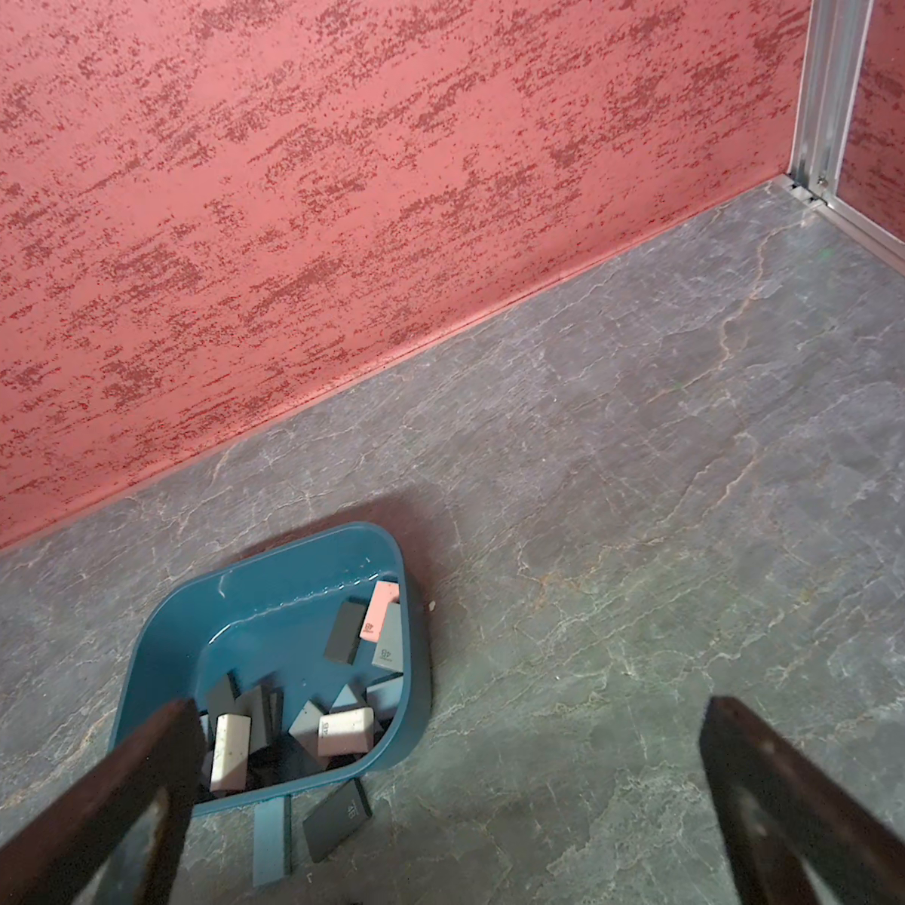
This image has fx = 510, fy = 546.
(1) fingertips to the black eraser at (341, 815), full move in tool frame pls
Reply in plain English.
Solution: 75 mm left, 276 mm down and 140 mm forward, gripper frame.
